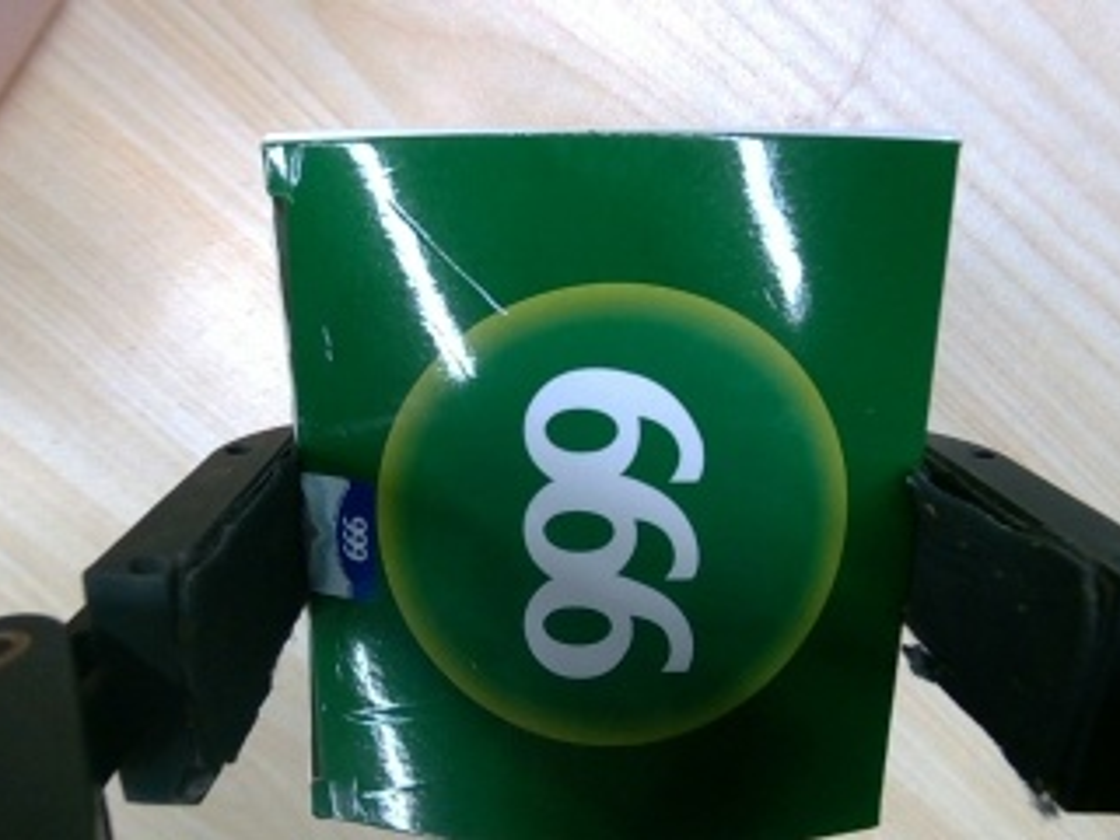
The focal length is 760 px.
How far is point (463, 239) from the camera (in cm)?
7.3
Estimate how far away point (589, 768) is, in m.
0.08
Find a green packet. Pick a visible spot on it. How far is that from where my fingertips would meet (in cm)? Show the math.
Where the fingertips would meet: pixel (587, 463), depth ≈ 11.2 cm
Green packet: pixel (614, 316), depth ≈ 7.3 cm
Forward = object depth − fingertip depth = 7.3 − 11.2 = -3.9 cm
Right of the fingertips ≈ -0.1 cm
Down from the fingertips ≈ -1.6 cm
Total distance = √(forward² + right² + down²) = √((-3.9)² + (-0.1)² + (-1.6)²) = 4.2 cm
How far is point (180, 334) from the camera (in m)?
0.19
